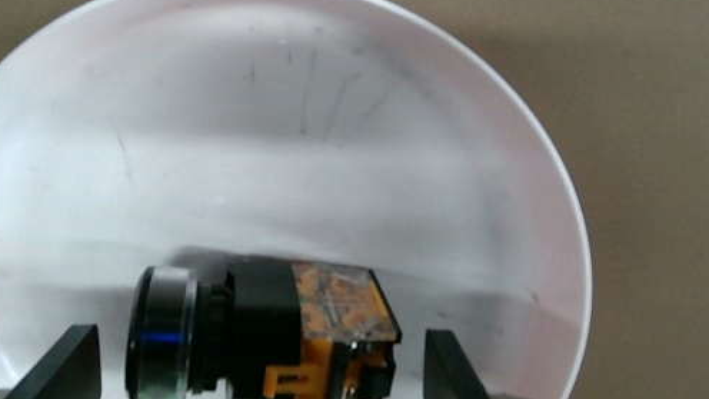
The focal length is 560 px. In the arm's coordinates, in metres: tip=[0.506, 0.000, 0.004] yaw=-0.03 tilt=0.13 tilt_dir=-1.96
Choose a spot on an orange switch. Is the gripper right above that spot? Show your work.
Orange switch: at (298, 381)
Spot straight below the gripper: (267, 342)
Offset right in the picture ≈ 0.010 m
Offset up in the picture ≈ 0.005 m, ignoring height (the point only appears below the landing spot because of the viewpoint)
Picture right, in the arm's axes = (cos(yaw), sin(yaw)) = (cos(-0.03), sin(-0.03)) = (1.000, -0.030)
Picture up, in the arm's axes = (-sin(yaw), cos(yaw)) = (0.030, 1.000)
Move = offset right × picture right + offset up × picture up = 0.010 × (1.000, -0.030) + 0.005 × (0.030, 1.000) = (0.010, 0.005) m
Target = tip + move = (0.506, 0.000) + (0.010, 0.005) = (0.516, 0.005) m
Length of the move = √(0.010² + 0.005²) = 0.011 m
Lined up (within 0.02 m)? 0.011 < 0.02, so yes
